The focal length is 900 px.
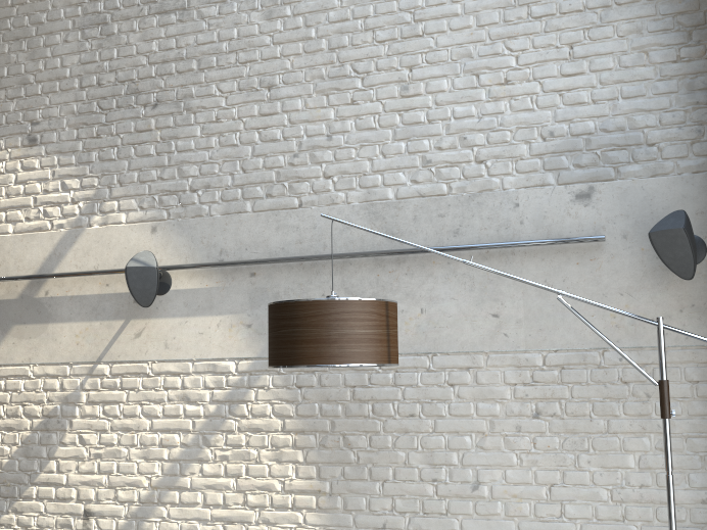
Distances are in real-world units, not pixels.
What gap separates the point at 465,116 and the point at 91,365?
2.53m

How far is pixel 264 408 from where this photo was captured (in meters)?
4.76

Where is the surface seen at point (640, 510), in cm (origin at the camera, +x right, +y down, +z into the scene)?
(128, 109, 402)

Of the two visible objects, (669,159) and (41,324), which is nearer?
(669,159)

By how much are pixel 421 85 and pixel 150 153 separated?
164cm

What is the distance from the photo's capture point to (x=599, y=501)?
4.10 metres

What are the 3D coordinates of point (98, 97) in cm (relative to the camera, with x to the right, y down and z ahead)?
(-151, -99, 538)

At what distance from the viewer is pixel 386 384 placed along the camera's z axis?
4528 millimetres

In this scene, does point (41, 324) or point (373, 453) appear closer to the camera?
point (373, 453)

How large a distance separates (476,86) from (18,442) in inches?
131

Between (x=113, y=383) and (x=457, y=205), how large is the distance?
86.2 inches

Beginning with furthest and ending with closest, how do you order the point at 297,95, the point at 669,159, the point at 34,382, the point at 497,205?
the point at 34,382
the point at 297,95
the point at 497,205
the point at 669,159

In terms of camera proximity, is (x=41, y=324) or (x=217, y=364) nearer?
(x=217, y=364)

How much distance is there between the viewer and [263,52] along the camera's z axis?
4.99 meters

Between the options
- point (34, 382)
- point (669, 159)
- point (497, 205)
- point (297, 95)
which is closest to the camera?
point (669, 159)

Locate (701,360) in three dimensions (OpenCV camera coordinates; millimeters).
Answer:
(1545, 426, 3991)

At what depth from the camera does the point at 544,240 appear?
14.0ft

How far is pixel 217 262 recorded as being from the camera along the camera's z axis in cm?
490

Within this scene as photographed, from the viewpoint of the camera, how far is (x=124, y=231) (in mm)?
5208

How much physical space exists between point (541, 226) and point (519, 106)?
0.61m

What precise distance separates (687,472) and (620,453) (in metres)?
0.29

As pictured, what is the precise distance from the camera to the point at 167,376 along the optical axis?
16.4ft

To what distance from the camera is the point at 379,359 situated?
3.67 meters
